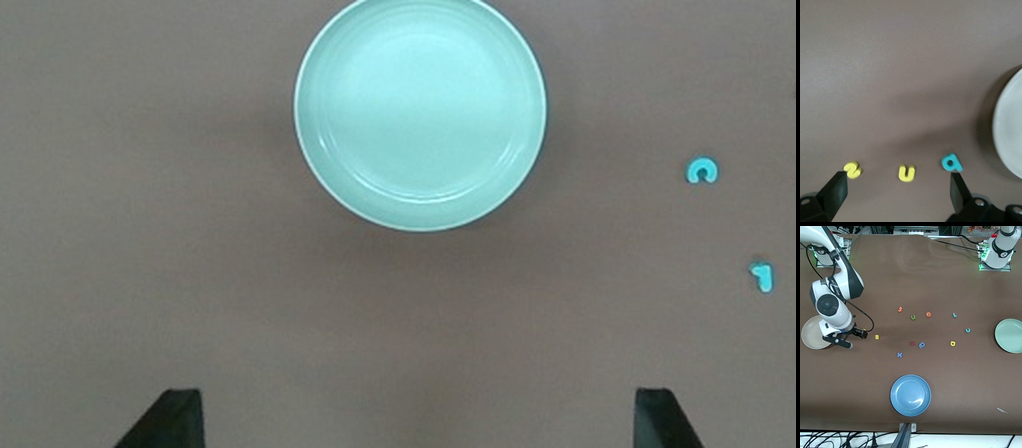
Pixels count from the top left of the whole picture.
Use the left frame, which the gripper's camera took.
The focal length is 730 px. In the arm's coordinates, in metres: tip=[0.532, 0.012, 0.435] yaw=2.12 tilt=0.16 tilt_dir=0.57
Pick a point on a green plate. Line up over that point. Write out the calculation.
Green plate: at (420, 108)
Going straight down, the gripper lands at: (451, 70)
Error right in the picture ~ -0.027 m
Error up in the picture ~ -0.030 m
Picture right, in the arm's axes = (cos(yaw), sin(yaw)) = (cos(2.12), sin(2.12)) = (-0.522, 0.853)
Picture up, in the arm's axes = (-sin(yaw), cos(yaw)) = (-0.853, -0.522)
Move = error right * picture right + error up * picture up = -0.027 * (-0.522, 0.853) + (-0.030) * (-0.853, -0.522) = (0.040, -0.007) m
Goal = tip + move = (0.532, 0.012) + (0.040, -0.007) = (0.572, 0.005) m
Distance to move = sqrt(0.040**2 + (-0.007)**2) = 0.041 m
Lined up already (within 0.02 m)? 0.041 >= 0.02, so no
